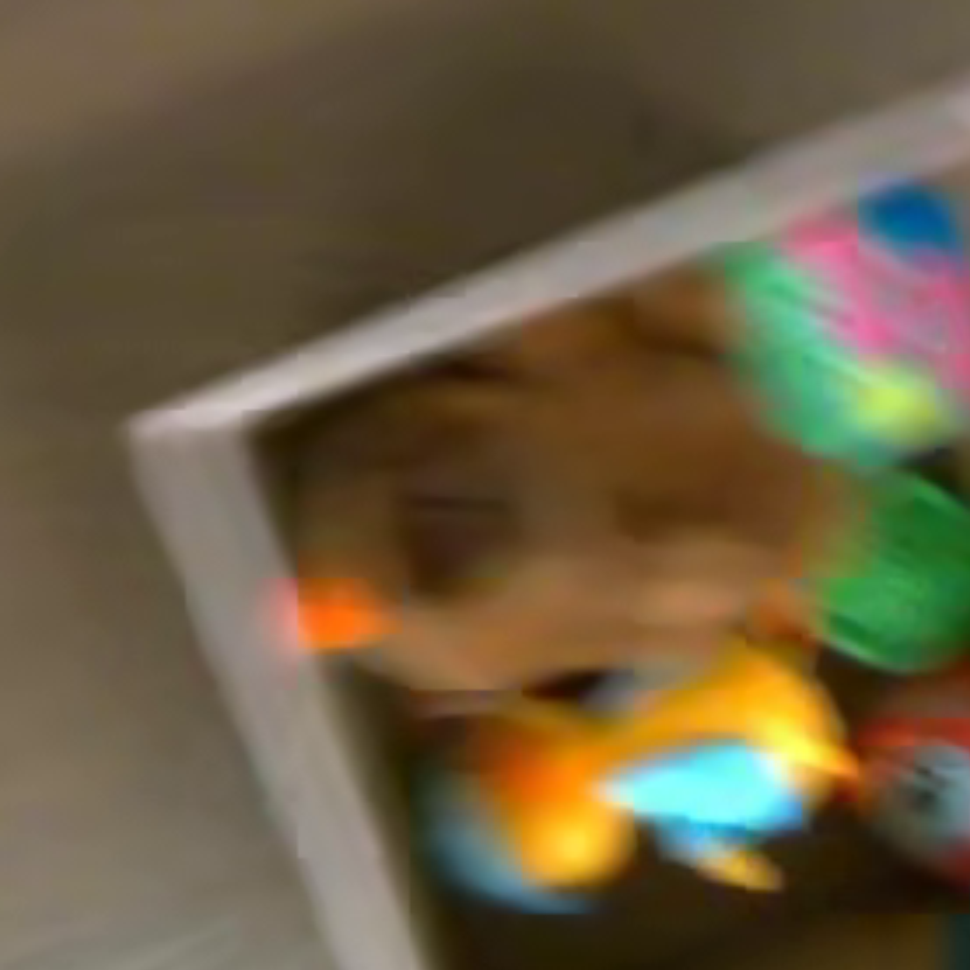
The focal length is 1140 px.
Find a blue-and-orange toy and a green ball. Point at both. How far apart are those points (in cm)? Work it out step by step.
Blue-and-orange toy: at (702, 761), depth ≈ 29.0 cm
Green ball: at (912, 593), depth ≈ 30.7 cm
Difference in the image plane ≈ 7.4 cm
Depth difference = 30.7 − 29.0 = 1.7 cm
Total distance = √(difference in the image plane² + depth difference²) = √(7.4² + 1.7²) = 7.6 cm
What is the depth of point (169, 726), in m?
0.35
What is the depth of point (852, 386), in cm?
27.3
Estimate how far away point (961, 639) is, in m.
0.31
